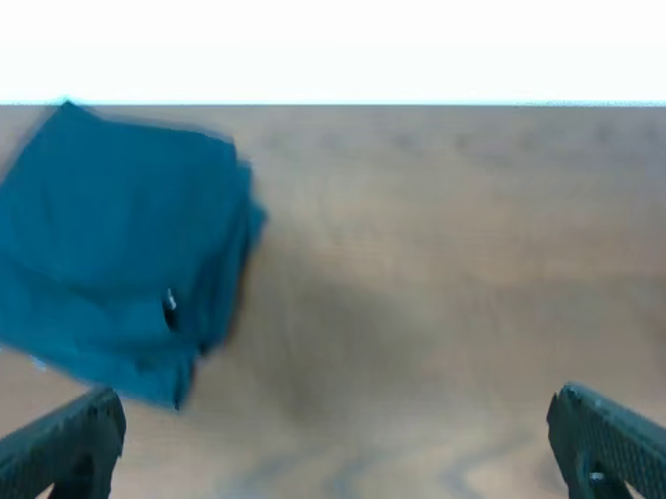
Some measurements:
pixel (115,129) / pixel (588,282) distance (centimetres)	59
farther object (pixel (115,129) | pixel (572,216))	pixel (572,216)
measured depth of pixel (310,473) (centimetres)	43
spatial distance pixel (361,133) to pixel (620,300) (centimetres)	42
